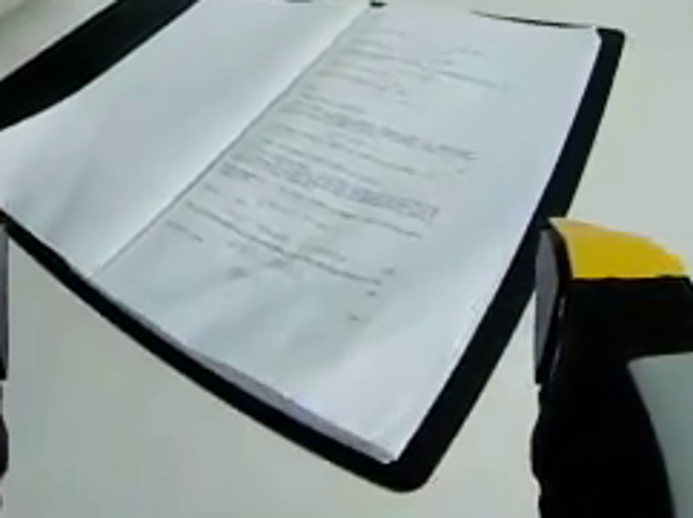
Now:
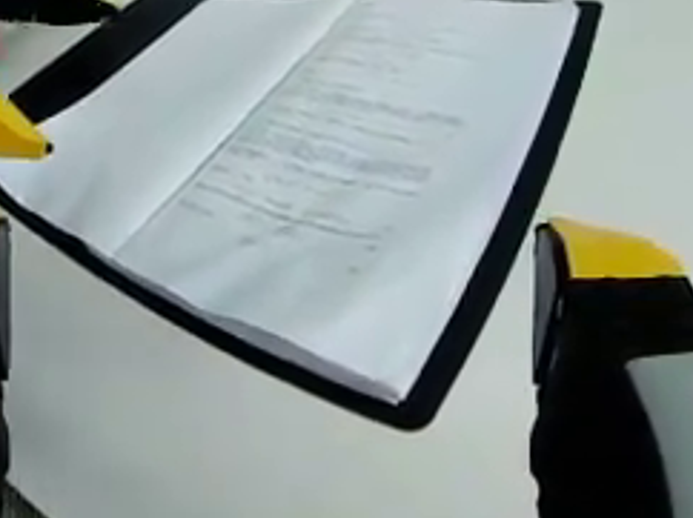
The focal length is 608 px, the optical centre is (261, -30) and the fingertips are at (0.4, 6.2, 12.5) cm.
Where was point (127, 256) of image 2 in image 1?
[108, 279]
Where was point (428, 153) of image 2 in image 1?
[436, 188]
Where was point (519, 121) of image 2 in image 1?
[535, 159]
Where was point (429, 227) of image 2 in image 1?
[435, 272]
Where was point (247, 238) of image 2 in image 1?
[238, 270]
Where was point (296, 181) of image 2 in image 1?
[293, 210]
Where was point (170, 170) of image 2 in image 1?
[158, 186]
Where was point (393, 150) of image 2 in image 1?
[399, 182]
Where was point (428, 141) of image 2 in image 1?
[437, 175]
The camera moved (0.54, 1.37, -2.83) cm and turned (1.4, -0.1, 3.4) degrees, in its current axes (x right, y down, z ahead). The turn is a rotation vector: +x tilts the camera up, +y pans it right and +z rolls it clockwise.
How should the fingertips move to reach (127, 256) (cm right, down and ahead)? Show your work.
Same point in image 1: (108, 279)
Lens distortion: too large to triangulate
Depth by eye ≈ 31.2 cm
Right of the camera ≈ -7.6 cm
Down from the camera ≈ 16.3 cm
Offset = (right, down, depth) - fingertips = (-7.6, 16.3, 31.2) - (0.4, 6.2, 12.5) = (-8.0, 10.1, 18.7) cm
Would the fingertips close on that exact spot? no
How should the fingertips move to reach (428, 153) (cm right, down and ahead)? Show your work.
Same point in image 1: (436, 188)
Lens distortion: too large to triangulate
Depth by eye ≈ 31.6 cm
Right of the camera ≈ 9.2 cm
Down from the camera ≈ 10.1 cm
Offset = (right, down, depth) - fingertips = (9.2, 10.1, 31.6) - (0.4, 6.2, 12.5) = (8.8, 3.9, 19.1) cm
Would the fingertips close on that exact spot? no
